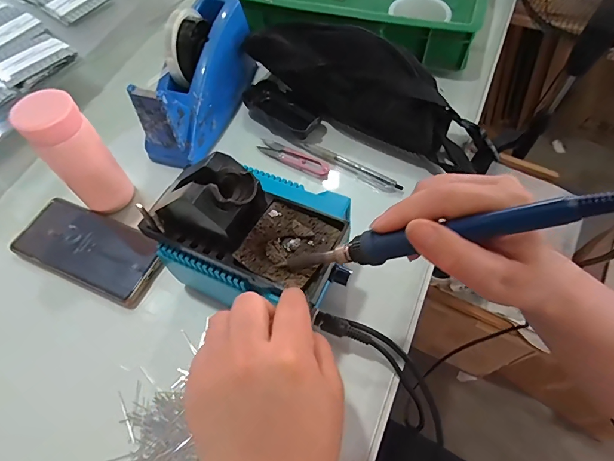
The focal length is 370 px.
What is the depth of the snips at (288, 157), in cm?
47.4
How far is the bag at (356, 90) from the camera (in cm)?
46.5
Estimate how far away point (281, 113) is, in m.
0.484
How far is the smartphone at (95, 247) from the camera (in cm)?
40.7
